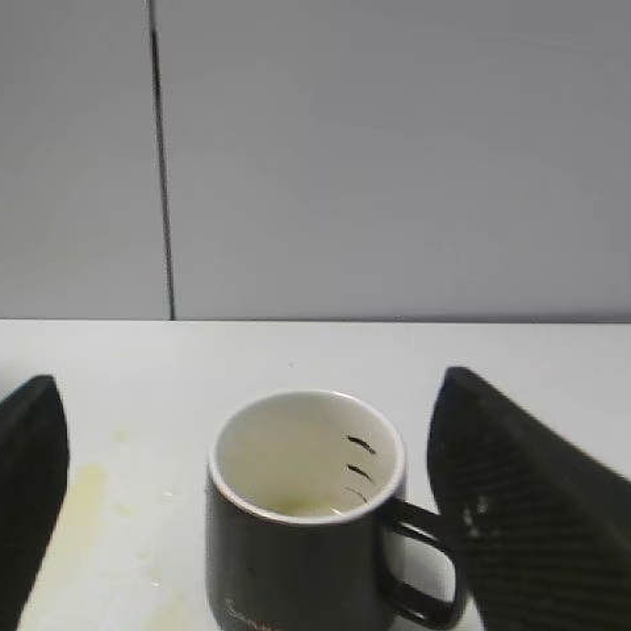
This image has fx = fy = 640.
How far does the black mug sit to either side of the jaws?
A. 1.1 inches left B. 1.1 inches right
B
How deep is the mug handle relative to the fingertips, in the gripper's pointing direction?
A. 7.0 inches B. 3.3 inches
B
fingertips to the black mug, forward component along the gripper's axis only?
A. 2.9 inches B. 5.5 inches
B
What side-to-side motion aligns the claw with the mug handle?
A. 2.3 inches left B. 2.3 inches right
B
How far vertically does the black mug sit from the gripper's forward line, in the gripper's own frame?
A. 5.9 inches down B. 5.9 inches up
A
